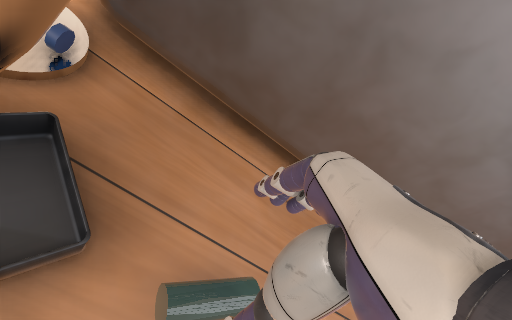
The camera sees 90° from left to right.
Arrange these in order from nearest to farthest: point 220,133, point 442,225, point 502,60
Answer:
point 442,225, point 502,60, point 220,133

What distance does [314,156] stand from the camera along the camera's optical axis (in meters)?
0.146

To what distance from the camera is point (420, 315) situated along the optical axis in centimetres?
6.0

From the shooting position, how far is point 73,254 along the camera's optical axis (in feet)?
0.680

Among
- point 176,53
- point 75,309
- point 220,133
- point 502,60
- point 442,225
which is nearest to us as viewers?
point 442,225

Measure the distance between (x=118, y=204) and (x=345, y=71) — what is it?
0.905 feet

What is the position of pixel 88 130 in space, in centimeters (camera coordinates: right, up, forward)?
(-17.4, 3.1, 26.8)

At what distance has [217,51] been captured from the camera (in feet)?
1.028

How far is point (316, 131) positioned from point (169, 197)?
0.208m

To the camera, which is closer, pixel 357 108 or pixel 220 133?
pixel 357 108

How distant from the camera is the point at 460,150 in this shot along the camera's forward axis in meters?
0.317

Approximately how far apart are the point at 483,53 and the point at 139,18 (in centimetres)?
36.7

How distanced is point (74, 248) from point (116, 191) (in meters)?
0.073

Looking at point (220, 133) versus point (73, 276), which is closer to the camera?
point (73, 276)

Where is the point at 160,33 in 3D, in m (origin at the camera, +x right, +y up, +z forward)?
(-0.117, 0.155, 0.317)

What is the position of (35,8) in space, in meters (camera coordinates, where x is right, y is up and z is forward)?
(-0.063, 0.043, 0.074)

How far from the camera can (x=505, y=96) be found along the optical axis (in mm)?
262

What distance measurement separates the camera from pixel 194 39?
311 millimetres

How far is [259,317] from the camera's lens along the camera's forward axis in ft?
0.364

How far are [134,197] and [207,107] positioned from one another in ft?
0.571

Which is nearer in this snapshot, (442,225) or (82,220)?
(442,225)

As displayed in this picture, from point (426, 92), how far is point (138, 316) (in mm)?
357

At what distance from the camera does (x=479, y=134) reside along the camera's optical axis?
29.6 cm
